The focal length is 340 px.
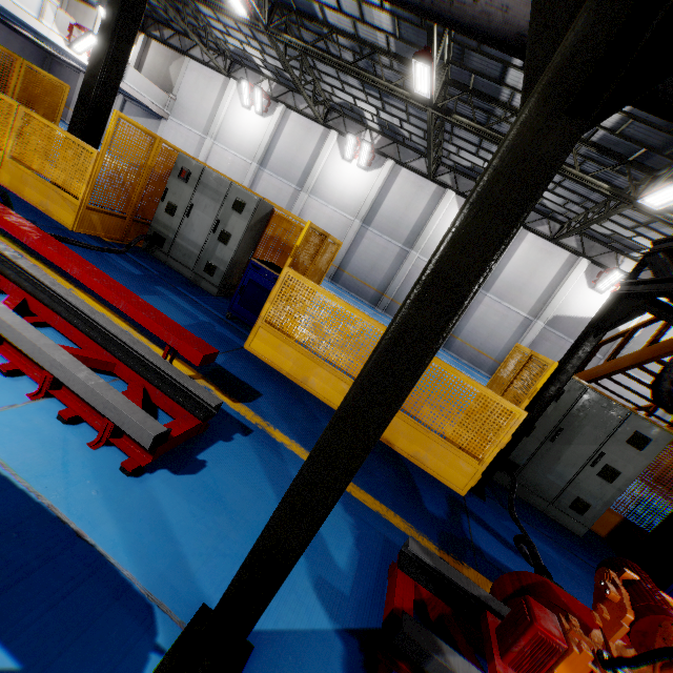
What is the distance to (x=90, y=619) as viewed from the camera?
1.64 metres

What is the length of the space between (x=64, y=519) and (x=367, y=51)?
16.9m

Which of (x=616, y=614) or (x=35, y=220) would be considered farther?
(x=35, y=220)

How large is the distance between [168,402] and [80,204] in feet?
17.1

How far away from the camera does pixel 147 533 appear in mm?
2139

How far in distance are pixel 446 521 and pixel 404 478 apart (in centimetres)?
66

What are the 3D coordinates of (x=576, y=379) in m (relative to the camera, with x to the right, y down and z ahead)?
(4.31, 0.76, 6.04)

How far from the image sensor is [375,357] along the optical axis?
4.07 ft

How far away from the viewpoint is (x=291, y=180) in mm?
21750

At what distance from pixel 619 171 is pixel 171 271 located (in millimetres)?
14869

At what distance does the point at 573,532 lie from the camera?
570 cm

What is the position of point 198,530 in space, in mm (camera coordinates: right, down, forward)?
(-957, 1342, 2328)

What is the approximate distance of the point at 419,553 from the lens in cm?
268

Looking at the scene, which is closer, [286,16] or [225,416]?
[225,416]

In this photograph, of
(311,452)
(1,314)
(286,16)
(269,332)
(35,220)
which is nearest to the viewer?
(311,452)

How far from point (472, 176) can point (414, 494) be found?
19.5 meters

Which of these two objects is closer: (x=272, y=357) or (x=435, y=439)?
(x=435, y=439)

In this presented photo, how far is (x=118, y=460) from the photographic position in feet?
8.18

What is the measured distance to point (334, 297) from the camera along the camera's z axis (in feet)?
16.4

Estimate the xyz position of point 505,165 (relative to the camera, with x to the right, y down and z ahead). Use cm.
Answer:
(53, -54, 106)

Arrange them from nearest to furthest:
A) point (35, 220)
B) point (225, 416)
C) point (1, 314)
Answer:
point (1, 314) < point (225, 416) < point (35, 220)

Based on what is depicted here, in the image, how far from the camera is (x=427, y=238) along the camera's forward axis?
19.8 metres

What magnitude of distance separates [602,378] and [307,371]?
5992 millimetres
